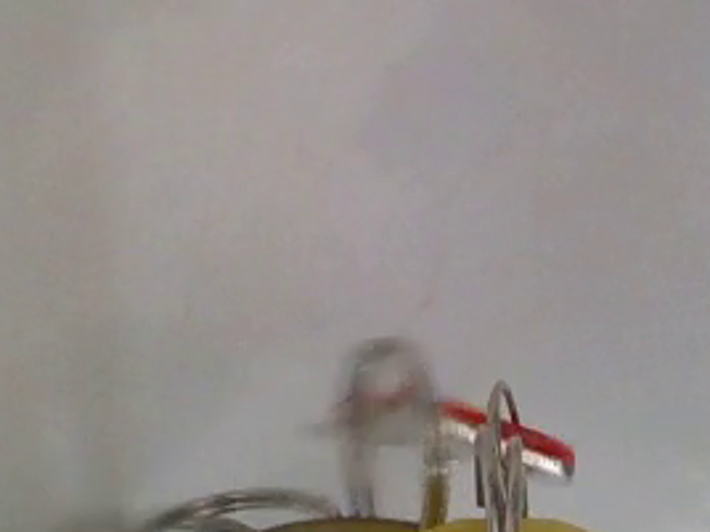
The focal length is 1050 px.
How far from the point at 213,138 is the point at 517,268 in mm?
59

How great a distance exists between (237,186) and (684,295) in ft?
0.29

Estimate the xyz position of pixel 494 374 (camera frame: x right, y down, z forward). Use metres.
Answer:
(0.025, 0.019, 0.188)

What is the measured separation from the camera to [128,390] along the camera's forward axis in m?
0.17

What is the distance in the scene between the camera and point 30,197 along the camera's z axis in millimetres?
175

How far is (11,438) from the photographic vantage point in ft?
0.56

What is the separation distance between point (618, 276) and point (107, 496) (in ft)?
0.32

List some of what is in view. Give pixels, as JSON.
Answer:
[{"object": "keyring", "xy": [494, 469]}]

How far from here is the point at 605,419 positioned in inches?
7.51

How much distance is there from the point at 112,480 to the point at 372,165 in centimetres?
6.7

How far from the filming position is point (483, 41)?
19.4cm

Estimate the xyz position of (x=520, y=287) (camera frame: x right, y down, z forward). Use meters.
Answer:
(0.031, 0.004, 0.190)

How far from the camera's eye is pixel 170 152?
0.18 metres

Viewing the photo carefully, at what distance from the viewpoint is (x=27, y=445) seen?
6.75 inches

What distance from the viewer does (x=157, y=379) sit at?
176 millimetres
